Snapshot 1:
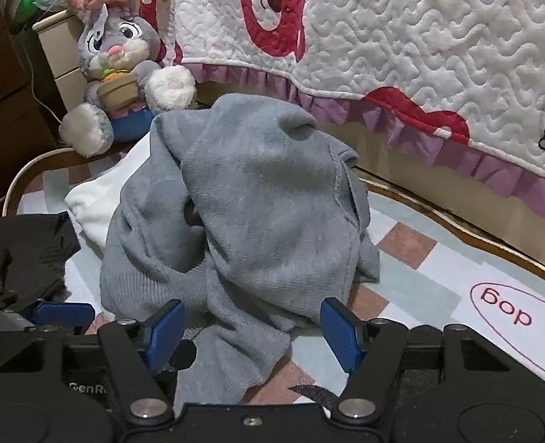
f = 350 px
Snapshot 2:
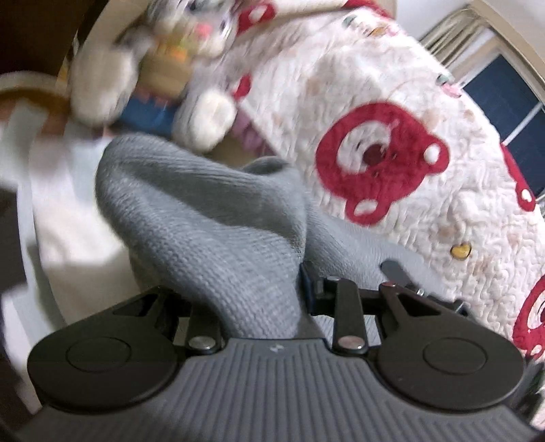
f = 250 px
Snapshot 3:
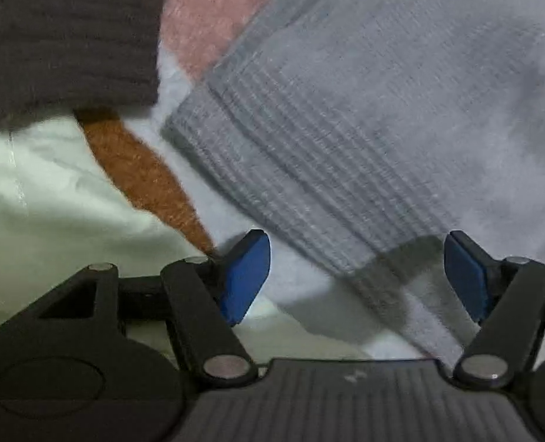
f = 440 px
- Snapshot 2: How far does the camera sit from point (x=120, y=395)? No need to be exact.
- 0.04 m
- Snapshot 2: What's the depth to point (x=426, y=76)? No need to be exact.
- 0.40 m
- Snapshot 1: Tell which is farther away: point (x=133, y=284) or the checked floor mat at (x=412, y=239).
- the checked floor mat at (x=412, y=239)
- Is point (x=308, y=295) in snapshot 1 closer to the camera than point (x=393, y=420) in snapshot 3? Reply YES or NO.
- NO
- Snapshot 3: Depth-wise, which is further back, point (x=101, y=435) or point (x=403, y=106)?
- point (x=403, y=106)
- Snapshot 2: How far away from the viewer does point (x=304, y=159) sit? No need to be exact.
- 0.48 m
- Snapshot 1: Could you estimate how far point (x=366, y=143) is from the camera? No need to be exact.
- 0.55 m
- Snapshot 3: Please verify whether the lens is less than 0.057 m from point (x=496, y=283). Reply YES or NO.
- NO
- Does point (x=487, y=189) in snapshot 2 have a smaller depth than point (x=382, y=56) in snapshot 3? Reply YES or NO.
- NO
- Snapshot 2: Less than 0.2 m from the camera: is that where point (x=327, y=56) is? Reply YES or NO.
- NO
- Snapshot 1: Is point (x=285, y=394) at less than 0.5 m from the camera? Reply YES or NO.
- YES
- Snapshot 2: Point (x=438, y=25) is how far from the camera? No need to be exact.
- 1.23 m
